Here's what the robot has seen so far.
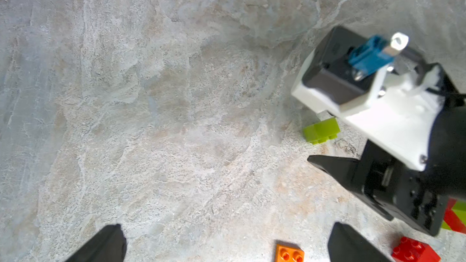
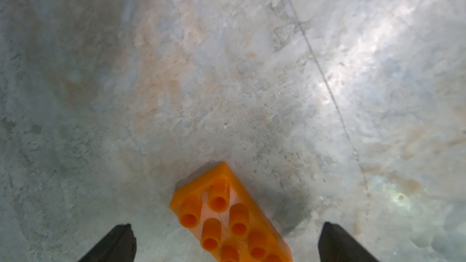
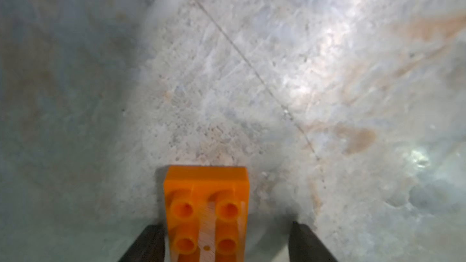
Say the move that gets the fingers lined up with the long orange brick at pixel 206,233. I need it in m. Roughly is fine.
Left by 0.01m and up by 0.01m.
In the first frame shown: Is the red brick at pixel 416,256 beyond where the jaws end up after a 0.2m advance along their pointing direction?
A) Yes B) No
B)
